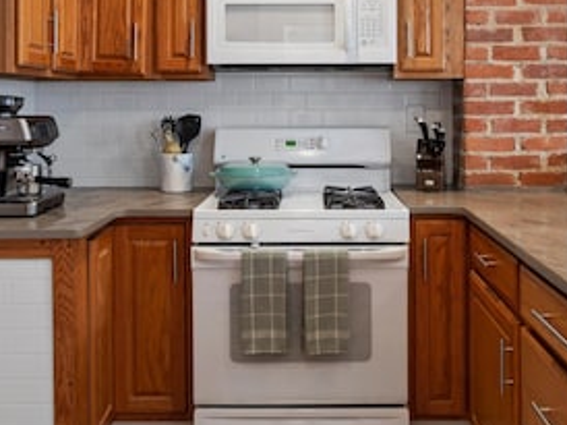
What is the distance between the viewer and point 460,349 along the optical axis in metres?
2.68

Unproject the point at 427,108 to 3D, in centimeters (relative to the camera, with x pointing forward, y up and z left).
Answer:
(319, 50, -70)

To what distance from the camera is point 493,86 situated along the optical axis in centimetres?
289

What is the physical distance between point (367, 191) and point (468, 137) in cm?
52

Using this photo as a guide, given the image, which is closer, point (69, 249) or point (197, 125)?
point (69, 249)

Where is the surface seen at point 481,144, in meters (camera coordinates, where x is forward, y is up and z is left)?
(2.94, 0.30, -0.88)

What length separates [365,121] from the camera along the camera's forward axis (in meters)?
3.19

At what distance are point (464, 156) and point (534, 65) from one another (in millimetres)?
506

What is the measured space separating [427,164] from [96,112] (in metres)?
1.59

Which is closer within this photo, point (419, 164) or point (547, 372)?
point (547, 372)

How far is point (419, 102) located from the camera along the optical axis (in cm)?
319

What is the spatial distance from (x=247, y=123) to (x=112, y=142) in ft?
2.16

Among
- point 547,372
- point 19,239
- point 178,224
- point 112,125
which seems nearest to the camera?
point 547,372

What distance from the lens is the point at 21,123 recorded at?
7.76 ft

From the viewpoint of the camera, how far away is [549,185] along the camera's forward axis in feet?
9.67

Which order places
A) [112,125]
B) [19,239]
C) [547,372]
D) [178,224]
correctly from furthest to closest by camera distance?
[112,125], [178,224], [19,239], [547,372]

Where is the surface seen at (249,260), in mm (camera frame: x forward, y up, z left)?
(2505, -161, 119)

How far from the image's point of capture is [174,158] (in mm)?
3113

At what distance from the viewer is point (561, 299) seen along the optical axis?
1577mm

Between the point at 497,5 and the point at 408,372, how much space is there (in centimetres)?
157

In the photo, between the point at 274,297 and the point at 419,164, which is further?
the point at 419,164

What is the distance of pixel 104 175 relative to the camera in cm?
330

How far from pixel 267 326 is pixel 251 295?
12 centimetres
